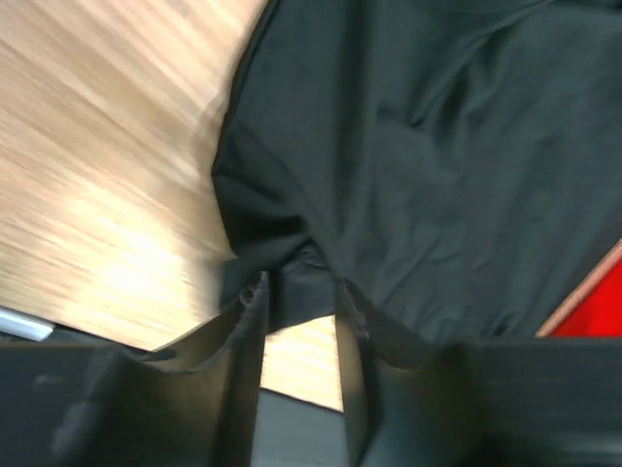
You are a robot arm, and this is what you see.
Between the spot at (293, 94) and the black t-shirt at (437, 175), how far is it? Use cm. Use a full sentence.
Measured point to point, the black t-shirt at (437, 175) and the spot at (293, 94) are 12.1 cm apart.

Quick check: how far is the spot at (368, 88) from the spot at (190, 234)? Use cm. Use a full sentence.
The actual distance between the spot at (368, 88) and the spot at (190, 234) is close to 12.3 cm.

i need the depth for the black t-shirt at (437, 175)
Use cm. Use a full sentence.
The black t-shirt at (437, 175) is at a depth of 25.8 cm.

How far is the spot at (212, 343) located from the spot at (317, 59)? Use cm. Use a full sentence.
The actual distance between the spot at (212, 343) and the spot at (317, 59) is close to 15.4 cm.

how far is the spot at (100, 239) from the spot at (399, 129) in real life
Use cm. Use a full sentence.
The distance separating the spot at (399, 129) and the spot at (100, 239) is roughly 17.4 cm.

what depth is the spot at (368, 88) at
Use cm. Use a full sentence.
The range from the camera to the spot at (368, 88) is 20.5 cm.

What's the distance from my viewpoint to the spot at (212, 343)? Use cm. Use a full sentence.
The spot at (212, 343) is at a depth of 8.3 cm.

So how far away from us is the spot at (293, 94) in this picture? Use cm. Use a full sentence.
From the viewpoint of this photo, the spot at (293, 94) is 19.0 cm away.

